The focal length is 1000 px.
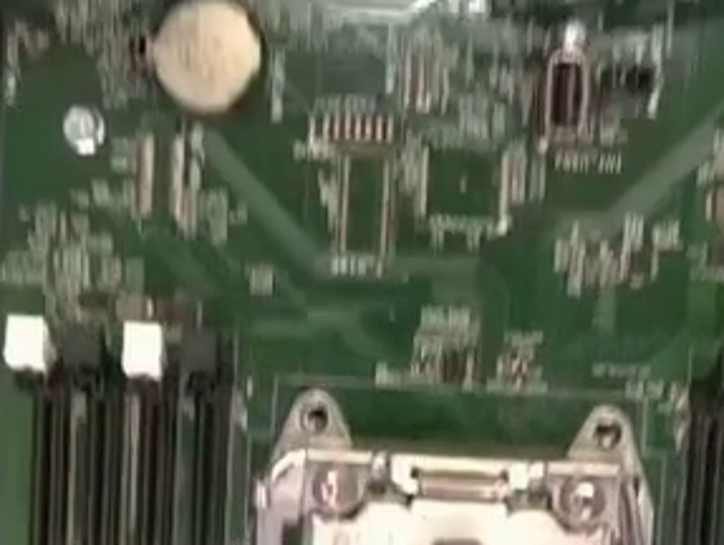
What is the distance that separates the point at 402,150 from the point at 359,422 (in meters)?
0.05

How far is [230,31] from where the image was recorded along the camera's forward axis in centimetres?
18.9

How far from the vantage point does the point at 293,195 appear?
0.19m

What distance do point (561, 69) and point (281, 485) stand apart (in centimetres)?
9.3

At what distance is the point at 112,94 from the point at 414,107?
0.06 meters

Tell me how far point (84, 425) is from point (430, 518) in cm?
6.8

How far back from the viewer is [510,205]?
19.2 cm

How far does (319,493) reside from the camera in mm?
187

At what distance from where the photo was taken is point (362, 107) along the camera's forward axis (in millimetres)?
194

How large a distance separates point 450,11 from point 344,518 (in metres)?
0.10

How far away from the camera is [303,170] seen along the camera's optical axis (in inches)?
7.64

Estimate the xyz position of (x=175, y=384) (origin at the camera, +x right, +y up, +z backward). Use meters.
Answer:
(-0.035, -0.021, -0.187)

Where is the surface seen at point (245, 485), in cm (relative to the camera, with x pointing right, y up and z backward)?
(-2.2, -4.1, -19.2)

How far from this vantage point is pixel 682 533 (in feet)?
0.62

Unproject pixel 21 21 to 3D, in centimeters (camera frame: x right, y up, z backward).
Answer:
(-6.5, 4.7, -19.6)

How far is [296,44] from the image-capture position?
19.5cm

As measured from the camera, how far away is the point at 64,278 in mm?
195

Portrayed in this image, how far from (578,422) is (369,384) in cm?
4.1
